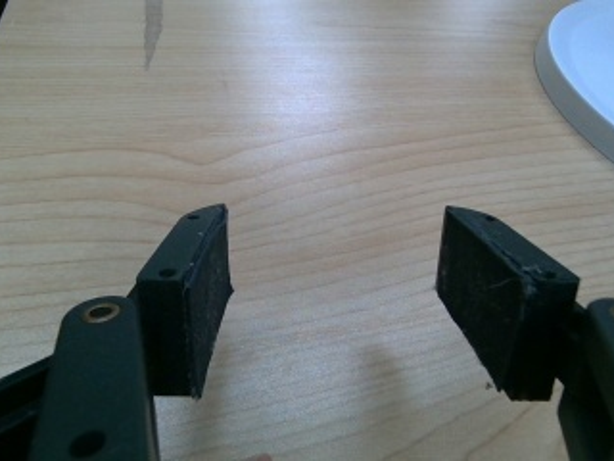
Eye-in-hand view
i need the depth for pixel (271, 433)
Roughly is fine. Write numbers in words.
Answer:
ten centimetres
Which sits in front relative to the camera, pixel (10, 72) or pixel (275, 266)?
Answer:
pixel (275, 266)
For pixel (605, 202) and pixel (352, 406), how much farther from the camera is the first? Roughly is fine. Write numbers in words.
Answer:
six centimetres
